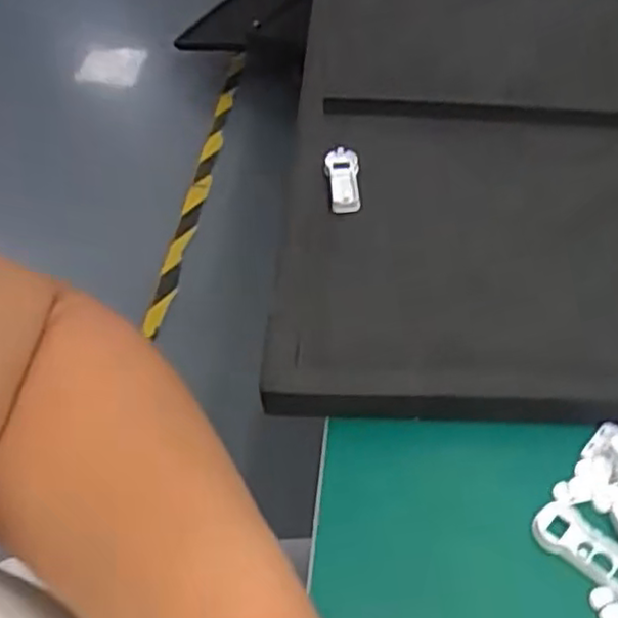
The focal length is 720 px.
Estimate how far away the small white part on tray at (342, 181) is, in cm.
50.5
